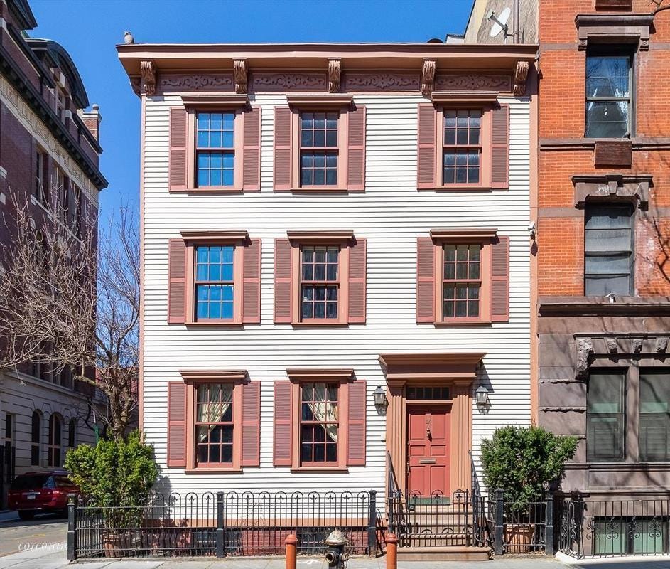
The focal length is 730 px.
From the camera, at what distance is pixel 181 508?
15.7m

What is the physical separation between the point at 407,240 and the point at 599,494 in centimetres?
677

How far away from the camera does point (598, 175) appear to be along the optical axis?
1597cm

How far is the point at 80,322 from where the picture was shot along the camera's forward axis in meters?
21.4

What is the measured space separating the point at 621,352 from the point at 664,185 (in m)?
3.77

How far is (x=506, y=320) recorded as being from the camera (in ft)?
53.3

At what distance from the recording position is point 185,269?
54.1ft

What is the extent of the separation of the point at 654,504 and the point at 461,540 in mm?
4209

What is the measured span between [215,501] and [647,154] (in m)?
12.1

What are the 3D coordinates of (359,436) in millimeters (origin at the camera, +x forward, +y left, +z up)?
(16047, -530, -3330)

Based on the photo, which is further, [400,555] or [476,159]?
[476,159]

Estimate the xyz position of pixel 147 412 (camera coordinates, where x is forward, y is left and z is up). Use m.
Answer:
(16.22, 4.16, -2.85)

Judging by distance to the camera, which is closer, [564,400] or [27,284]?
[564,400]

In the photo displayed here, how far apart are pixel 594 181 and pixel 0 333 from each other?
23.4 m

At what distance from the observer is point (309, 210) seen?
654 inches

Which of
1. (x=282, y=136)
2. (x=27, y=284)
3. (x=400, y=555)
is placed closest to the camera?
(x=400, y=555)

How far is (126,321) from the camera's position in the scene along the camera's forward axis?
885 inches

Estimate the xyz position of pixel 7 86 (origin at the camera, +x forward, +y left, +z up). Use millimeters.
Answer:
(31359, 14053, 8490)

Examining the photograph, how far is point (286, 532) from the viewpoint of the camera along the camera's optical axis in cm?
1558

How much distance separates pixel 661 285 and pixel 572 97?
459 cm

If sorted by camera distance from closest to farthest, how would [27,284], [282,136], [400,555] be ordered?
1. [400,555]
2. [282,136]
3. [27,284]

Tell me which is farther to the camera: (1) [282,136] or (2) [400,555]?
(1) [282,136]

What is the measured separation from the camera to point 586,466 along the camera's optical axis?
1542 centimetres
